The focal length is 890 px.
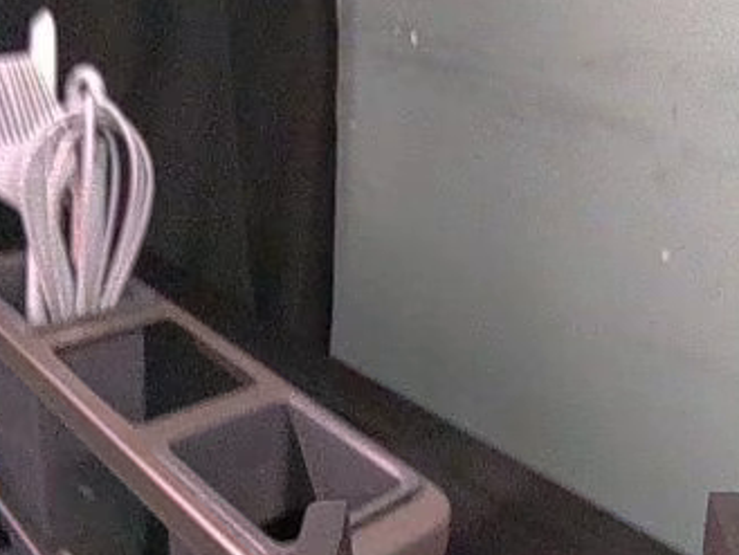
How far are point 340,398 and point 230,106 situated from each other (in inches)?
19.95

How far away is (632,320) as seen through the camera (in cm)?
81.0

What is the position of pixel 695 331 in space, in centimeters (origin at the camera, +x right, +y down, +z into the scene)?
(28.9, 4.8, 76.5)

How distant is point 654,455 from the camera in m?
0.834

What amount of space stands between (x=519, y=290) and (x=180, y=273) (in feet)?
1.094

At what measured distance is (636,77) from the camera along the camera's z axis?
741mm

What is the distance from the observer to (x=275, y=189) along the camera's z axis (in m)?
1.037

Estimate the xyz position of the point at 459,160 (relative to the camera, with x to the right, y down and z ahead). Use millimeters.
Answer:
(94, -122, 912)

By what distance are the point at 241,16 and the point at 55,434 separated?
2.248ft

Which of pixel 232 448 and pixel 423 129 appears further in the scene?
pixel 423 129

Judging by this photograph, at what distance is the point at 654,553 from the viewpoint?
1.554 ft

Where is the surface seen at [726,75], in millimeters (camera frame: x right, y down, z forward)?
(290, -164, 682)

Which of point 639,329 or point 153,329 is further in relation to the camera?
point 639,329

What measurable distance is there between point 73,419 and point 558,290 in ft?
2.075

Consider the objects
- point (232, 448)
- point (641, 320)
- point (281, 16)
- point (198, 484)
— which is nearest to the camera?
point (198, 484)

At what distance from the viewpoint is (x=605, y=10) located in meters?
0.745

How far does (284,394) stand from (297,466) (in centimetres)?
2.4

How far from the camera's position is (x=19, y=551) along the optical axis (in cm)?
43.4

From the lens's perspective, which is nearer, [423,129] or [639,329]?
[639,329]

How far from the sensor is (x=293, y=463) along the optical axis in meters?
0.303

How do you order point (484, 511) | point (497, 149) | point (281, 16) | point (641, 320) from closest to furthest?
1. point (484, 511)
2. point (641, 320)
3. point (497, 149)
4. point (281, 16)

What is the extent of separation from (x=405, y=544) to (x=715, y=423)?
2.021ft

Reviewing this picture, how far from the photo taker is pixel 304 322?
110.2 cm
